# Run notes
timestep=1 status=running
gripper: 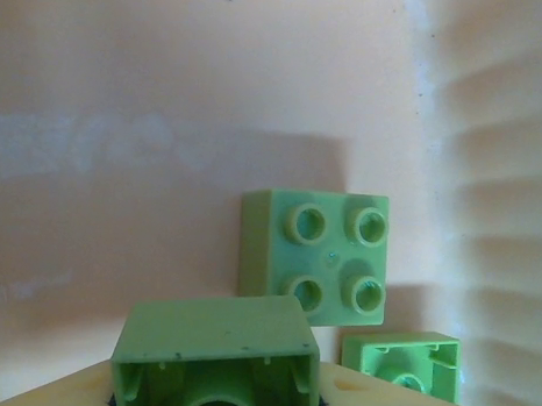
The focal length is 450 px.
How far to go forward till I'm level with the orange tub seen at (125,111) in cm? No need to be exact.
around 4 cm
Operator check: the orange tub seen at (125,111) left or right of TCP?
left
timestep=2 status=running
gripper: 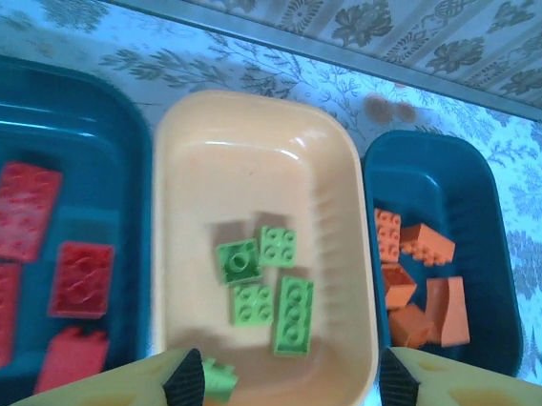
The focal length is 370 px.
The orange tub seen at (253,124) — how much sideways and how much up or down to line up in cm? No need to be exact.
3 cm left, 1 cm up
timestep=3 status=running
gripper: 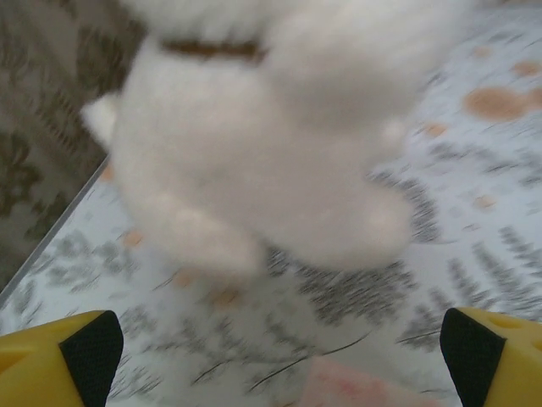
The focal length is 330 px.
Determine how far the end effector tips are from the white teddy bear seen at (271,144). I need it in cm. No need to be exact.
around 5 cm
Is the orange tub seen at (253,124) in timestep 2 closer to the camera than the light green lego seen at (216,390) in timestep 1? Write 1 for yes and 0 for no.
0
